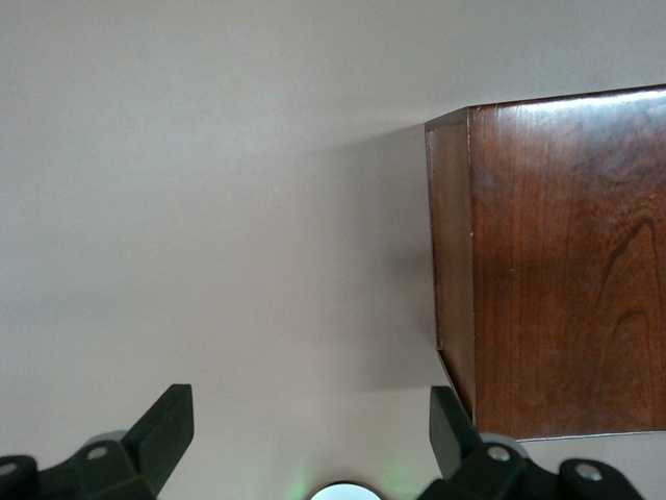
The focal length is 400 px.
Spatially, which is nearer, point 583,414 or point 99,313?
point 583,414

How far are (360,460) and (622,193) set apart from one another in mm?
578

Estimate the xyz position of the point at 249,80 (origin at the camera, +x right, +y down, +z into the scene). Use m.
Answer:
(-0.120, -0.239, 0.553)

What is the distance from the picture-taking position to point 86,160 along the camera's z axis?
589mm

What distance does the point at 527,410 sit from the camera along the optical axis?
16.57 inches

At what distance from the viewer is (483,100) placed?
0.546 m

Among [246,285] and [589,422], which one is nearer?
[589,422]

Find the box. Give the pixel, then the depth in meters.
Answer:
[563,261], 0.379 meters

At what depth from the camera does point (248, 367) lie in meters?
0.662

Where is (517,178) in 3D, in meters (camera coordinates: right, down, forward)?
(0.164, -0.068, 0.362)

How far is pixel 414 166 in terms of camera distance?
57.2 cm

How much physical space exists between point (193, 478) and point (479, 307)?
0.625m

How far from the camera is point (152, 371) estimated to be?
0.672m

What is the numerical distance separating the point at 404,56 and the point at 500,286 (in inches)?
13.29

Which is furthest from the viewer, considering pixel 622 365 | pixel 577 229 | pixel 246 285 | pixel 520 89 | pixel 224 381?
pixel 224 381

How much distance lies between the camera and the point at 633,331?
0.393 m

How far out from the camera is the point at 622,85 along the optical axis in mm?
535
